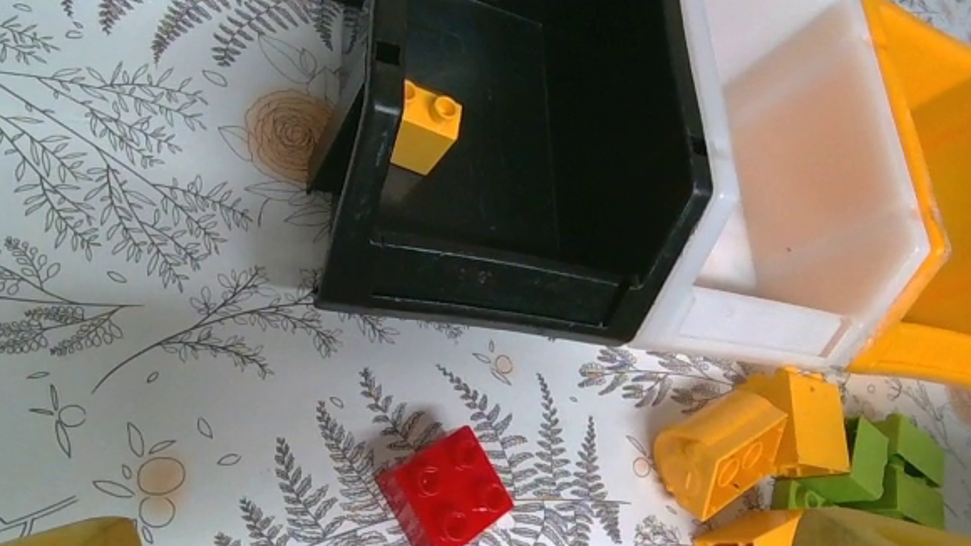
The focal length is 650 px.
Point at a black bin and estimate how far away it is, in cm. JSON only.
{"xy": [533, 10], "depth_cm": 31.0}
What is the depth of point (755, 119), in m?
0.34
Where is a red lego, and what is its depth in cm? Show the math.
Position in the image: (446, 494)
Opposite edges: (400, 524), (494, 470)
Apparent size = sqrt((494 - 400)**2 + (524 - 470)**2) = 108 px
Physical size ~ 3.5 cm
Depth = focal length * physical size / apparent size = 650 * 3.5 / 108 = 21.1 cm
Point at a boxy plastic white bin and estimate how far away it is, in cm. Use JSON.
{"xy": [807, 245], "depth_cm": 30.6}
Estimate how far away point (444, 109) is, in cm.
23.8
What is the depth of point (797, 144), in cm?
31.8
